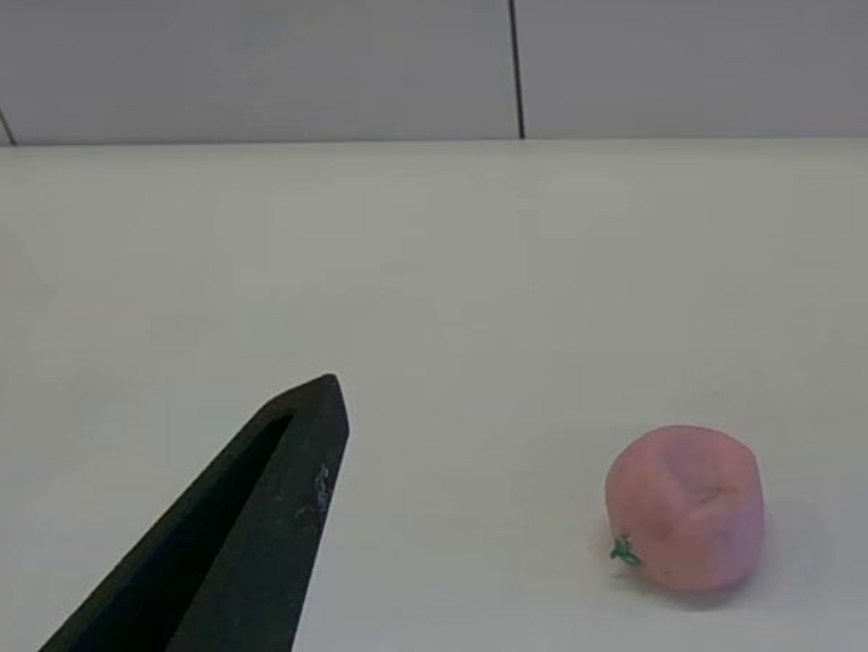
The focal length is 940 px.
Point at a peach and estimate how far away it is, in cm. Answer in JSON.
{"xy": [683, 486], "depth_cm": 37.5}
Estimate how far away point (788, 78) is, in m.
0.675
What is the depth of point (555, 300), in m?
0.559
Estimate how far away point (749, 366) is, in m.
0.506
